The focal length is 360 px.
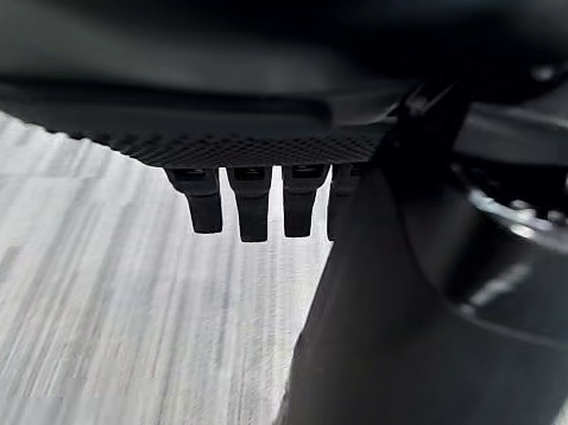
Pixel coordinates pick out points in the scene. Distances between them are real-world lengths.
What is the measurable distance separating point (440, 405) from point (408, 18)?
5.7 cm

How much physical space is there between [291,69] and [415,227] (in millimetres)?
31

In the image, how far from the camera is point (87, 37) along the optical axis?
50mm

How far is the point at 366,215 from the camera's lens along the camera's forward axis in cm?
6.6

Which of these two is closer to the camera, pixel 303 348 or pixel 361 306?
pixel 361 306

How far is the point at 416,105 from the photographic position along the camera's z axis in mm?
58

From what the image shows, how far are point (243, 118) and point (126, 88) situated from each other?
0.019 meters

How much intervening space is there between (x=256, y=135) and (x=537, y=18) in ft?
0.146

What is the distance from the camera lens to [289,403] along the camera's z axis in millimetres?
89

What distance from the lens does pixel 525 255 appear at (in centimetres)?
4.8

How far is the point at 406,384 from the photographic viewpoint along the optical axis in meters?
0.060

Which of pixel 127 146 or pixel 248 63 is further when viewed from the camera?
pixel 127 146

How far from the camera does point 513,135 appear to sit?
0.053 metres

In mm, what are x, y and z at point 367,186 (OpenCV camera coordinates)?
(15, -5, 67)

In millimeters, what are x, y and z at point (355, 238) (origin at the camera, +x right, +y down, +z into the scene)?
(13, 5, 68)

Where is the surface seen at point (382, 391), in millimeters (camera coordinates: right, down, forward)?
(17, 31, 64)

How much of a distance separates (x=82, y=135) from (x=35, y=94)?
13 millimetres

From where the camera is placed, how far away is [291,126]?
6.4 centimetres

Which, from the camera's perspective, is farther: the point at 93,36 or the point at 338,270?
the point at 338,270

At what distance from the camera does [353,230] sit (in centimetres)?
7.0
